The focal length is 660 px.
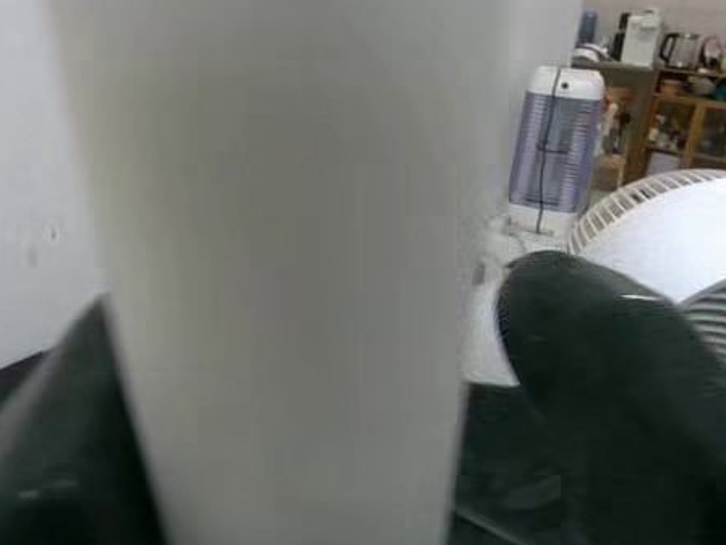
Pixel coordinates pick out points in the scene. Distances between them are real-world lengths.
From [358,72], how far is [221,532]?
0.147ft

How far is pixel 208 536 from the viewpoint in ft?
0.21

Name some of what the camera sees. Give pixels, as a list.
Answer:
- white table leg (302, 210)

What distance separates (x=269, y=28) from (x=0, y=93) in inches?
21.32

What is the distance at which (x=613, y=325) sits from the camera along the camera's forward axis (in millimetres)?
76

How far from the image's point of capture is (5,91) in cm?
49.3

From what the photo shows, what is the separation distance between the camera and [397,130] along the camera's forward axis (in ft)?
0.17

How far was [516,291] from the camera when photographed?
9.3cm

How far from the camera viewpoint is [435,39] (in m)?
0.05

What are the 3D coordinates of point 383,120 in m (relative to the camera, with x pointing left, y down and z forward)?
(-0.001, -0.012, 0.051)

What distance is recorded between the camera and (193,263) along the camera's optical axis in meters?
0.06

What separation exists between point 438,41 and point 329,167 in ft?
0.04

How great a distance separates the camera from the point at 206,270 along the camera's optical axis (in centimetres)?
5.5

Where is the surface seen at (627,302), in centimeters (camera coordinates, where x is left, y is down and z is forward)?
(-3.1, 0.3, 8.0)
